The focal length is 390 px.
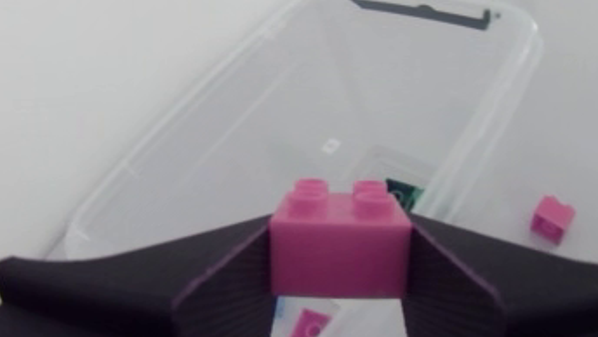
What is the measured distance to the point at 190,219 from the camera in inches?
11.22

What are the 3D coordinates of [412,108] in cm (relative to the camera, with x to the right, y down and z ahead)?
(10.1, -5.2, 33.6)

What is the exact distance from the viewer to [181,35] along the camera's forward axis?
0.54 meters

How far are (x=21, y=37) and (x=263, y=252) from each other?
47.9cm

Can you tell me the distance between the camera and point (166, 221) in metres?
0.27

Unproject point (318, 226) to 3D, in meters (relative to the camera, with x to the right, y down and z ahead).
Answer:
(0.004, 0.013, 0.089)

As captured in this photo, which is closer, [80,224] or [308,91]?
[80,224]

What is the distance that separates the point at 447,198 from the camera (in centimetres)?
15.4

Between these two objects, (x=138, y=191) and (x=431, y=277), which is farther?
(x=138, y=191)

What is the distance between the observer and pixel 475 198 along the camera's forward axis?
32.7 centimetres

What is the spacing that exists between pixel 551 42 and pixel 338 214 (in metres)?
0.45

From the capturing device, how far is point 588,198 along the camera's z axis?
0.28 metres

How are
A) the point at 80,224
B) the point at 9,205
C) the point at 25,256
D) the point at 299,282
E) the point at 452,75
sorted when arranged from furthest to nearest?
the point at 25,256
the point at 9,205
the point at 452,75
the point at 80,224
the point at 299,282

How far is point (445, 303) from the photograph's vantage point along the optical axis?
6.3 cm

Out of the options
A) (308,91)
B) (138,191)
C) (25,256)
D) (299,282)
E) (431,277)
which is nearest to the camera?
(431,277)

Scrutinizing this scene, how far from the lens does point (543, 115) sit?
343 millimetres

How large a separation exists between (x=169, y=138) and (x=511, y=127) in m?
0.32

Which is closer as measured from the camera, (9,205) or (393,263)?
(393,263)

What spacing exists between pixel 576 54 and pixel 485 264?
1.476ft

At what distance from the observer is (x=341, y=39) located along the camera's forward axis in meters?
0.32

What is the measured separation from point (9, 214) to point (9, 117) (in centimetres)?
14.1

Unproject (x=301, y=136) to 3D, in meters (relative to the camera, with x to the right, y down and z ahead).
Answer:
(0.002, -0.028, 0.341)

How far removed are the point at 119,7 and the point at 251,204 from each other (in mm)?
339
